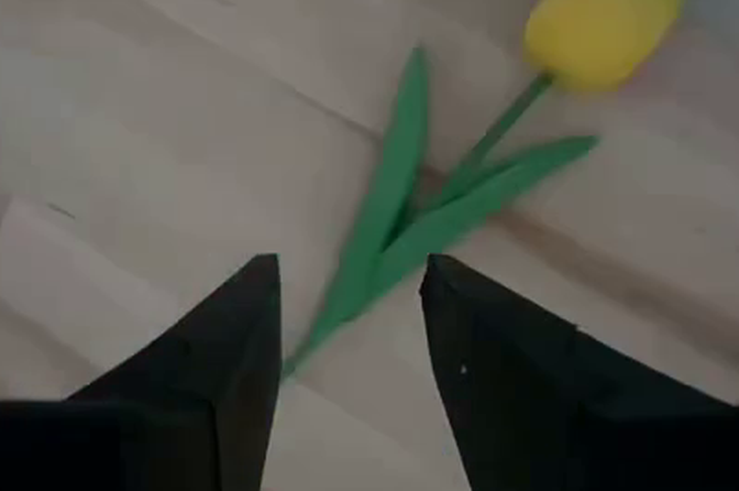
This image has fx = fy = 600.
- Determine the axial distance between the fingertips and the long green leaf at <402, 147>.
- About 9.9 centimeters along the axis.
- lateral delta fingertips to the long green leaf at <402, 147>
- It comes to 2.4 centimeters to the right.
